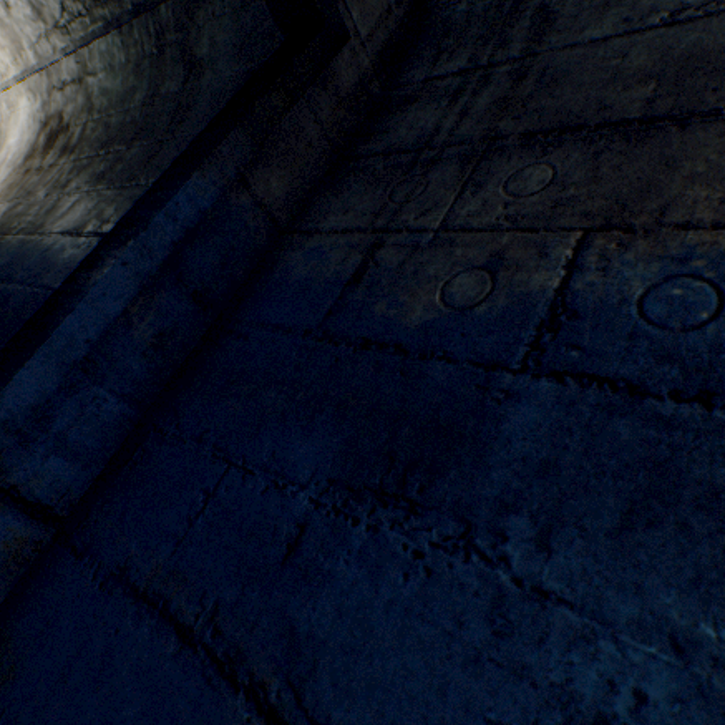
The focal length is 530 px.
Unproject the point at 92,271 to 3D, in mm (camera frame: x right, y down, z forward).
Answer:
(-634, -212, 1228)

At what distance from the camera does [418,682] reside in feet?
2.22

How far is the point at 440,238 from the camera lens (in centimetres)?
122

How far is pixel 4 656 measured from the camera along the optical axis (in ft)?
3.40

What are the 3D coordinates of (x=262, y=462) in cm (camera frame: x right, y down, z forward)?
(-20, 20, 104)

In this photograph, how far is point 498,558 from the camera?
73cm

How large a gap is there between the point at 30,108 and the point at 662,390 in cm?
520

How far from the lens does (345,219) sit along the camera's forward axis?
1.45 metres

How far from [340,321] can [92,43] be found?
3491 mm

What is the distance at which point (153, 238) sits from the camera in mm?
1253

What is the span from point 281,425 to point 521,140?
0.89 meters

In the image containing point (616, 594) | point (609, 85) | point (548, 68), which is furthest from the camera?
point (548, 68)

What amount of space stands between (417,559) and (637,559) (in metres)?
0.29

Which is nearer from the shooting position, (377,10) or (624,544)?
(624,544)

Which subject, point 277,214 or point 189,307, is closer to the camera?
point 189,307

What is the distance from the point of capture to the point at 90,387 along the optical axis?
1.22m

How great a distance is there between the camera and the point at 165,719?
80 cm

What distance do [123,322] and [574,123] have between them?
3.79 ft

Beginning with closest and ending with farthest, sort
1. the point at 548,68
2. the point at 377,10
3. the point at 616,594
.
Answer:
the point at 616,594 < the point at 548,68 < the point at 377,10

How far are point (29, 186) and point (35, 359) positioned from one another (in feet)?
10.9

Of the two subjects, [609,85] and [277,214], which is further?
[277,214]

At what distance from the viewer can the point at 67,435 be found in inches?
47.0

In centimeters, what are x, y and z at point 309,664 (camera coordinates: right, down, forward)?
(-8, 43, 75)
